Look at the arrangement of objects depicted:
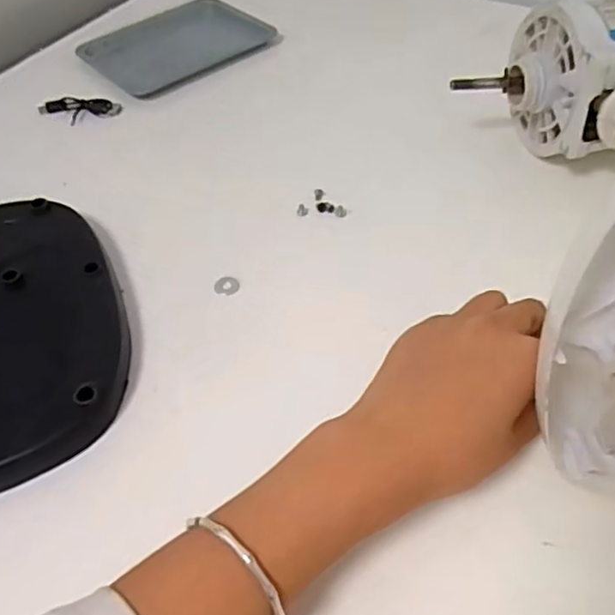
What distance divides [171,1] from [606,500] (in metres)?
0.632

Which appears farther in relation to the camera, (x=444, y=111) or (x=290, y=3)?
(x=290, y=3)

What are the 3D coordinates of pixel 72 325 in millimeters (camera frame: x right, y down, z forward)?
(-138, 11, 367)

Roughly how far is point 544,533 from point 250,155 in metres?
0.343

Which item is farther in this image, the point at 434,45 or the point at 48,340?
the point at 434,45

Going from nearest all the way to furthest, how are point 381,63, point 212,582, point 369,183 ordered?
point 212,582, point 369,183, point 381,63

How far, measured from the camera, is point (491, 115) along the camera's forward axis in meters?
0.519

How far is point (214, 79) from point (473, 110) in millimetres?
236

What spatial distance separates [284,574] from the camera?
0.242 meters

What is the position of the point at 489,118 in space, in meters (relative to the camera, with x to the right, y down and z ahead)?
(0.148, -0.154, 0.516)

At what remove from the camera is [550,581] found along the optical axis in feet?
0.924

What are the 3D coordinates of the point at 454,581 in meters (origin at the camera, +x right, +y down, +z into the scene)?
(0.065, 0.122, 0.281)

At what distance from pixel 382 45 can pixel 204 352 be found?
38.1cm

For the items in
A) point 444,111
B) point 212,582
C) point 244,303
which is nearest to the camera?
point 212,582

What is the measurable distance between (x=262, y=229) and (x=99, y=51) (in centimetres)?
31.5

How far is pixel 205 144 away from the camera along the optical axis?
0.512m

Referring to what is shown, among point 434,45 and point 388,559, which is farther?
point 434,45

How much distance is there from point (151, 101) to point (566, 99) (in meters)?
0.346

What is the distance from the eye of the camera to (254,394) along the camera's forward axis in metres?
0.365

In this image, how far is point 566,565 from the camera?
28.6 centimetres

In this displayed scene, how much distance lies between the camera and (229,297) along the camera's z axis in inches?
15.95

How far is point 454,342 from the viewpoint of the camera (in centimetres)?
29.4

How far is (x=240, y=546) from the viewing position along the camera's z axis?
23.9 cm
